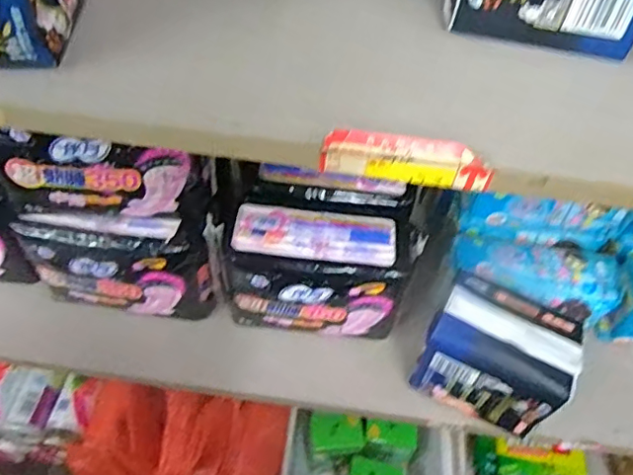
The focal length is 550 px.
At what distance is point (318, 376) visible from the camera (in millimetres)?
819

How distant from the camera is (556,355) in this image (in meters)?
0.442

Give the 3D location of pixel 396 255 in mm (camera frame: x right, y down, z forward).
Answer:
(70, 15, 484)

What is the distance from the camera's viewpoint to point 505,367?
44.7 centimetres

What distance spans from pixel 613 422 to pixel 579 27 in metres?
0.982

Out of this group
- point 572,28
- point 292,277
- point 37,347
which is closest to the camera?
point 572,28

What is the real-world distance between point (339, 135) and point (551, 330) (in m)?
0.284

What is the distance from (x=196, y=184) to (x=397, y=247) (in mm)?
182

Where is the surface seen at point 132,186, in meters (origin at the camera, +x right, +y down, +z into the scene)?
(-0.145, -0.041, 0.436)

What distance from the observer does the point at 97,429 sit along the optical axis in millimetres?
665

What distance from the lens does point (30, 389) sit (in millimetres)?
678

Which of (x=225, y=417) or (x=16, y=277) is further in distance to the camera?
(x=225, y=417)

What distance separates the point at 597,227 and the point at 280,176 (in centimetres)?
31.0

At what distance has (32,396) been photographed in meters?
0.676

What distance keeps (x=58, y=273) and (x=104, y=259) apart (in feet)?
0.193

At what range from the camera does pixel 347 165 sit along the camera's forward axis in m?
0.290

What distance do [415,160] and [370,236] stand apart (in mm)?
212

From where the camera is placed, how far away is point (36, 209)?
0.464 m

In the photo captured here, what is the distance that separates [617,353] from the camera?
1.091 m

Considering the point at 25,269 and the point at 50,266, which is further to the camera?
the point at 25,269

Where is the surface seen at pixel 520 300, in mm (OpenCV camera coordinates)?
(174, 53, 473)

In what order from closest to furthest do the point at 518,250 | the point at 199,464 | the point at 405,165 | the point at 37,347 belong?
the point at 405,165, the point at 518,250, the point at 37,347, the point at 199,464
